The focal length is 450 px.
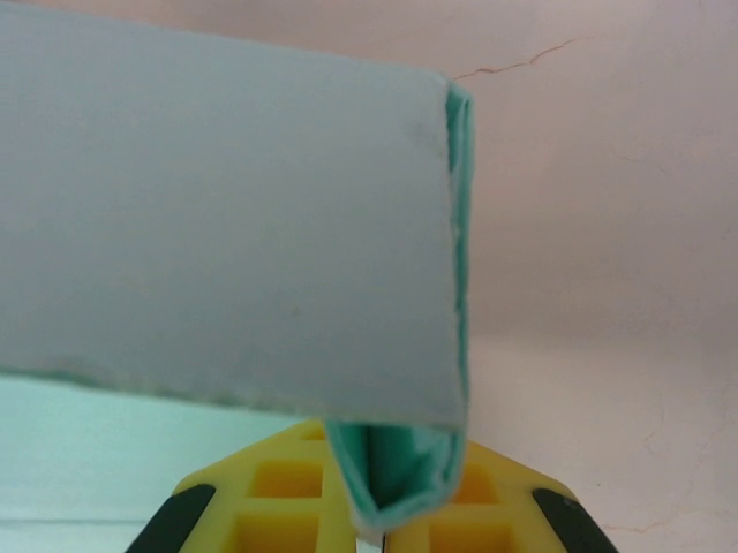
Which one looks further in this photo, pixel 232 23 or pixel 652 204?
pixel 232 23

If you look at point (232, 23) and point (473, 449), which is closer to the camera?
point (473, 449)

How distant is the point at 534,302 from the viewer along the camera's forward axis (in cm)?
19.8

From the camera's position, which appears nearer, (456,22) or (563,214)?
(563,214)

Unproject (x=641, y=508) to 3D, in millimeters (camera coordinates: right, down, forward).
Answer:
(108, 91, 176)

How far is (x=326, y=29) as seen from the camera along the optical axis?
0.788ft

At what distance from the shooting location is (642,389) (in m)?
0.19

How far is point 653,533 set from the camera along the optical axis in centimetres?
17.4

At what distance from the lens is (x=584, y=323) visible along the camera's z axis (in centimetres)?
19.4

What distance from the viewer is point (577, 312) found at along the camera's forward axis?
19.5 centimetres

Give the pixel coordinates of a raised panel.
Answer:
[220,220]

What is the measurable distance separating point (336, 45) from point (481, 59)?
0.08 metres

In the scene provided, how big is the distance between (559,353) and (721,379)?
6.4 centimetres

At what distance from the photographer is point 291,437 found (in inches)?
3.12

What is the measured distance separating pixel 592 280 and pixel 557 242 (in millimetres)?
22

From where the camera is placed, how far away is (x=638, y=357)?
0.618 ft

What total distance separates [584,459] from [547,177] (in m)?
0.12

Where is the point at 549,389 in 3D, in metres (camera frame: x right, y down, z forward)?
(0.077, 0.048, 0.189)
